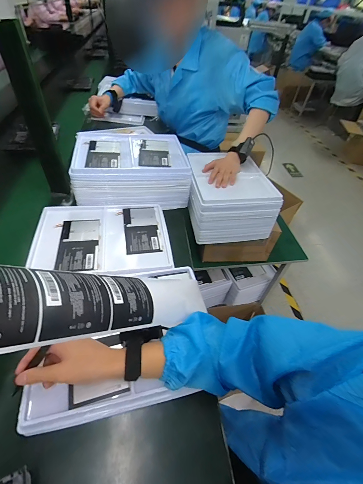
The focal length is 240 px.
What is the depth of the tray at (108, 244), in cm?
61.2
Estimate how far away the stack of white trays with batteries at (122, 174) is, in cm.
74.9
